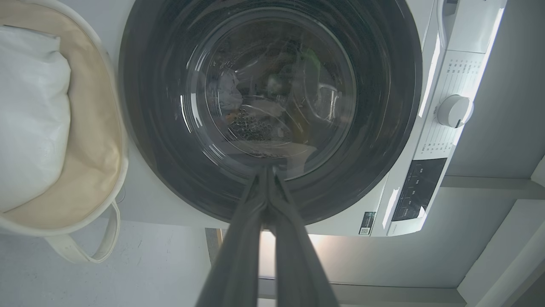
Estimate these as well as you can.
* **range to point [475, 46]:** 25.2 cm
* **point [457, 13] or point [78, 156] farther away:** point [78, 156]
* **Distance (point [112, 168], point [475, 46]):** 51.8 cm
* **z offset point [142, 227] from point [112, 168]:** 35.7 cm
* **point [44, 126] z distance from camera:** 26.4 cm
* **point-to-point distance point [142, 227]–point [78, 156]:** 45.0 cm
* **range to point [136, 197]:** 36.1 cm
